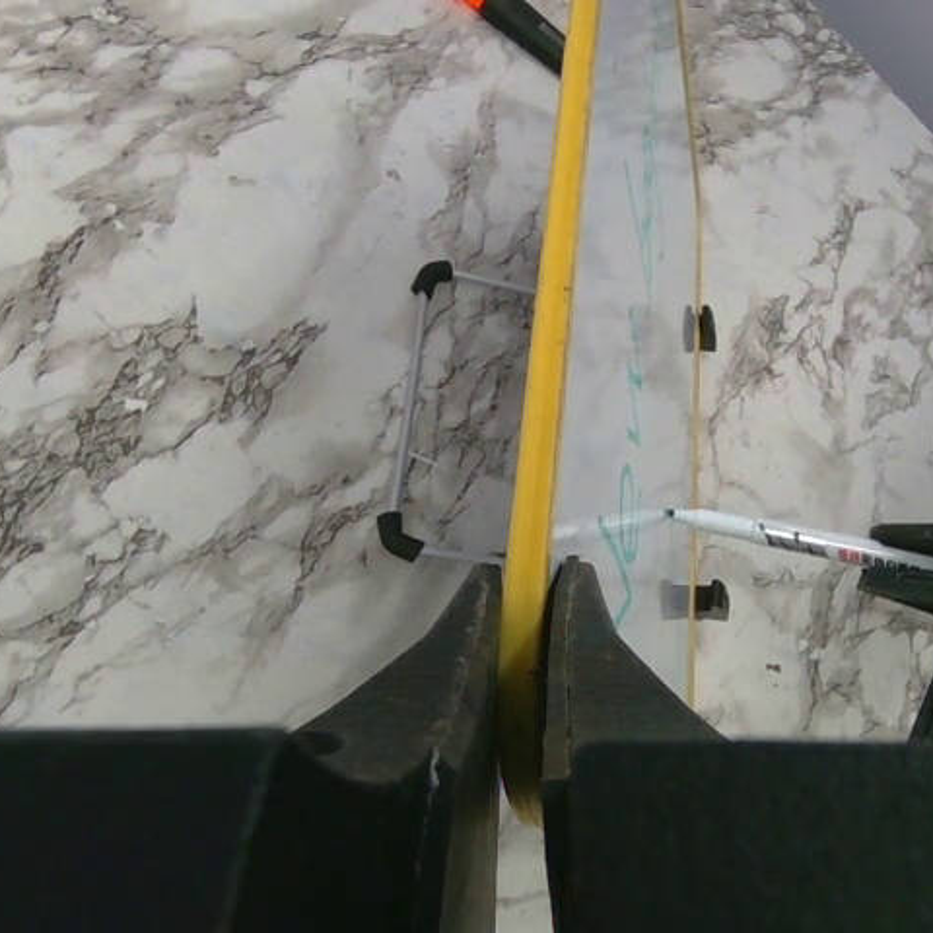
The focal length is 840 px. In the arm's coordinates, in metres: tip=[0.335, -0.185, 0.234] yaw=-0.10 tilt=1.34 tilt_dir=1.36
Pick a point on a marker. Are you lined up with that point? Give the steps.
Marker: at (846, 549)
Spot straight below the gripper: (319, 742)
Gap right in the picture ≈ 0.155 m
Gap up in the picture ≈ 0.057 m
Picture right, in the arm's axes = (cos(yaw), sin(yaw)) = (cos(-0.10), sin(-0.10)) = (0.995, -0.100)
Picture up, in the arm's axes = (-sin(yaw), cos(yaw)) = (0.100, 0.995)
Move = gap right * picture right + gap up * picture up = 0.155 * (0.995, -0.100) + 0.057 * (0.100, 0.995) = (0.160, 0.041) m
Target = tip + move = (0.335, -0.185) + (0.160, 0.041) = (0.495, -0.144) m
Distance to move = sqrt(0.160^2 + 0.041^2) = 0.165 m
Lined up (within 0.02 m)? 0.165 >= 0.02, so no
